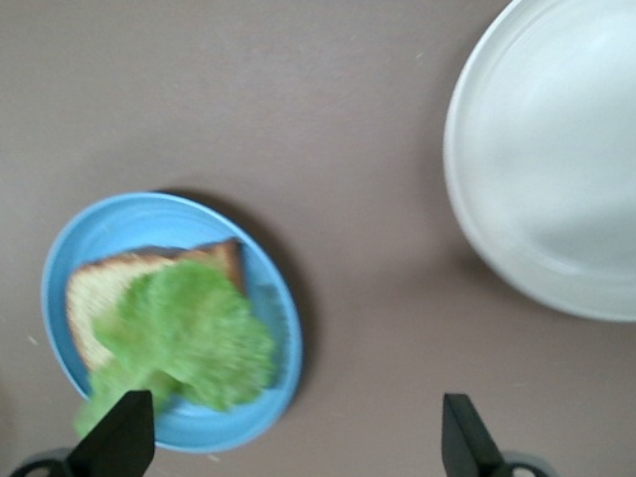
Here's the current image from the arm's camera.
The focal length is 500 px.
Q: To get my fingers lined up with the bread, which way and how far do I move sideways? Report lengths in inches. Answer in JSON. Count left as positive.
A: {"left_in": 6.2}
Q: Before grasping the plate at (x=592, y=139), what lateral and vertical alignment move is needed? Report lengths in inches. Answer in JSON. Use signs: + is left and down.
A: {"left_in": -6.0, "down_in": -3.7}
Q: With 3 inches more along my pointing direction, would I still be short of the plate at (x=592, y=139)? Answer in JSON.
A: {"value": true}
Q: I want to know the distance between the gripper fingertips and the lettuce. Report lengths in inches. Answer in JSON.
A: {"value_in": 6.9}
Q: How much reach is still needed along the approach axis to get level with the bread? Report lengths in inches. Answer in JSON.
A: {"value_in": 7.4}
